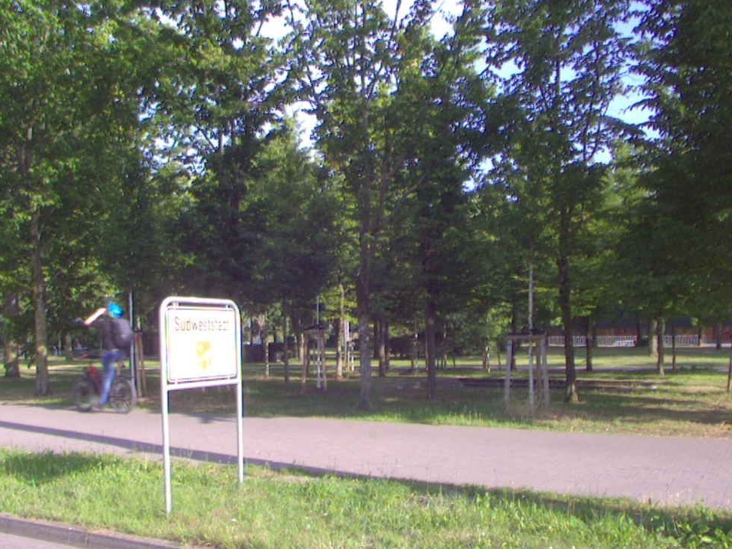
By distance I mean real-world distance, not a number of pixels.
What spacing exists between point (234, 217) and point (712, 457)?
951 cm

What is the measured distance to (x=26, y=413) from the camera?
42.8ft

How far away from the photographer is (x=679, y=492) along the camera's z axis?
20.8 ft

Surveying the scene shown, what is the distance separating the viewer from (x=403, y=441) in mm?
9177

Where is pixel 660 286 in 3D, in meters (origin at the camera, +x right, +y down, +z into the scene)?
(3.91, 0.17, 10.14)

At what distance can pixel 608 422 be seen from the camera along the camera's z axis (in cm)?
1096

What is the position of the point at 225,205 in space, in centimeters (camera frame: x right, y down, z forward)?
(-279, -130, 1464)

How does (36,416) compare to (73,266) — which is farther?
(73,266)

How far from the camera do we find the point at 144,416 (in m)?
12.2

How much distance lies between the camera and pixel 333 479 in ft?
21.9

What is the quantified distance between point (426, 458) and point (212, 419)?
190 inches

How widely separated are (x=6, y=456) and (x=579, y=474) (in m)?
6.46

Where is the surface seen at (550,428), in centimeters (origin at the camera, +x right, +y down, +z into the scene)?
(251, 203, 1016)

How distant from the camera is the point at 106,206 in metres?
17.9

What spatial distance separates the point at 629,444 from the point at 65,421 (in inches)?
342

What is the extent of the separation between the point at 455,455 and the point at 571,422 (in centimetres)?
318

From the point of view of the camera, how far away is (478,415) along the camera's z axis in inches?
439

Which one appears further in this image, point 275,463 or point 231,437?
point 231,437

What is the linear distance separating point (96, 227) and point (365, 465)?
1199 cm

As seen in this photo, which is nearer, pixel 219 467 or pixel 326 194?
pixel 219 467

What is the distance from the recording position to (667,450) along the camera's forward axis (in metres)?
8.36

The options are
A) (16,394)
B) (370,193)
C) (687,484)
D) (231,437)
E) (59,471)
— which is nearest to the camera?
(687,484)

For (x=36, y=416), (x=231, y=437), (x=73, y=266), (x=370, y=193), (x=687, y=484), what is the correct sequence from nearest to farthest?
(x=687, y=484) → (x=231, y=437) → (x=370, y=193) → (x=36, y=416) → (x=73, y=266)
